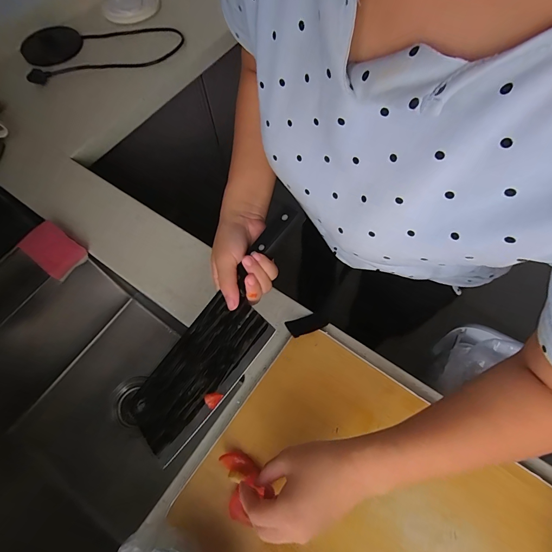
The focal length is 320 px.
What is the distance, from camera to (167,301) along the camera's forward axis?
0.489m

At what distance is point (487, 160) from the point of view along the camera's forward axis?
6.53 inches

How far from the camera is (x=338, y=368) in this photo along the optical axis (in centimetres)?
42.7

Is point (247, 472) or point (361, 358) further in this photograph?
point (361, 358)

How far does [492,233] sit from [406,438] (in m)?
0.196

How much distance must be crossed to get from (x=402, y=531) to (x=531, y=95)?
0.416 meters

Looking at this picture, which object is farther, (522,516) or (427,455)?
(522,516)

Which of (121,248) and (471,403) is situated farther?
(121,248)

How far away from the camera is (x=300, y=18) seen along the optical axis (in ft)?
0.664

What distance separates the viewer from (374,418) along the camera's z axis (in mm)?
390

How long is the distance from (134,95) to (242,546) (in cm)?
84.8

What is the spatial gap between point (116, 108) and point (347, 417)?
767 millimetres

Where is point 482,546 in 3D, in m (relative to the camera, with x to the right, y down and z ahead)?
(0.219, 0.287, 0.339)

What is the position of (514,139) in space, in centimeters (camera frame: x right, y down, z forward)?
(11.4, -6.5, 15.2)

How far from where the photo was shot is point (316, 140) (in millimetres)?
239

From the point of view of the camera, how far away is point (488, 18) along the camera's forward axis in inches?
5.19

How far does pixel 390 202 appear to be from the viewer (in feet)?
0.712

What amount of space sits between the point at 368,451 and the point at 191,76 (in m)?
0.860

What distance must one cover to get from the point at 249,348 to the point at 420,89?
10.10 inches

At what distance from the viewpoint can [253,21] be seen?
243mm

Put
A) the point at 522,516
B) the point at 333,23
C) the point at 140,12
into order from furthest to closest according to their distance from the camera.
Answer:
1. the point at 140,12
2. the point at 522,516
3. the point at 333,23

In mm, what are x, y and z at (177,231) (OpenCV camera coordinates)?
(-168, -75, 544)

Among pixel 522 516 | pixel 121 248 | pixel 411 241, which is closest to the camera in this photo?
pixel 411 241
